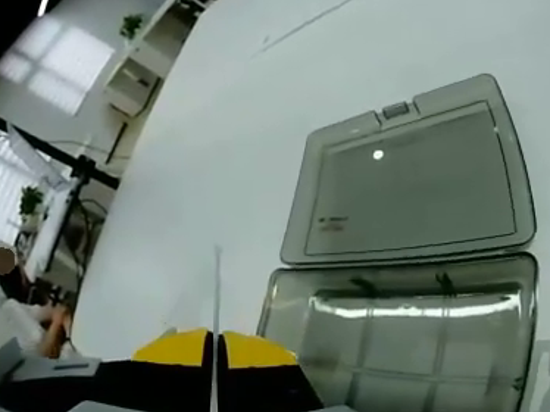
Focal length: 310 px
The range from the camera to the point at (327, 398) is 0.18 m.
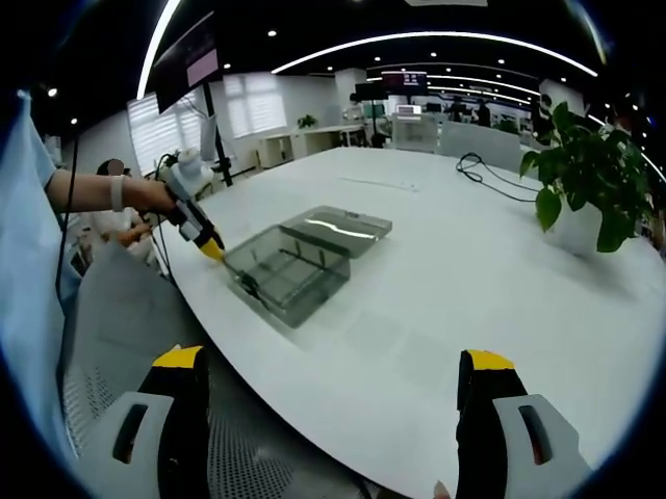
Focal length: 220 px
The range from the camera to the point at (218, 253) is 0.36 m.
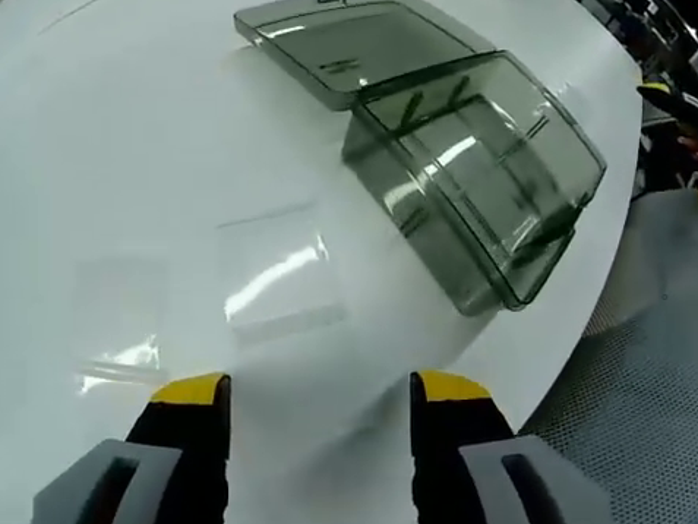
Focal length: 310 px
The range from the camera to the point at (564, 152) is 0.19 m.
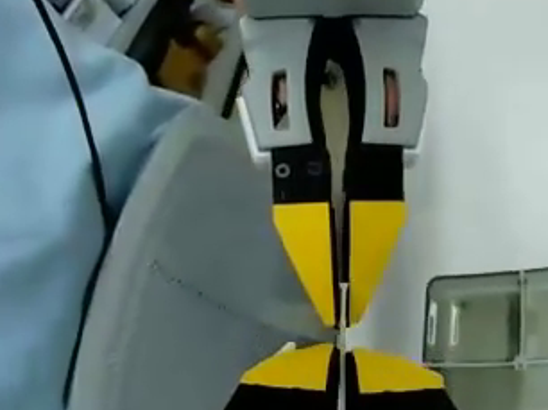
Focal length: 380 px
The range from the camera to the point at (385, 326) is 0.27 m.
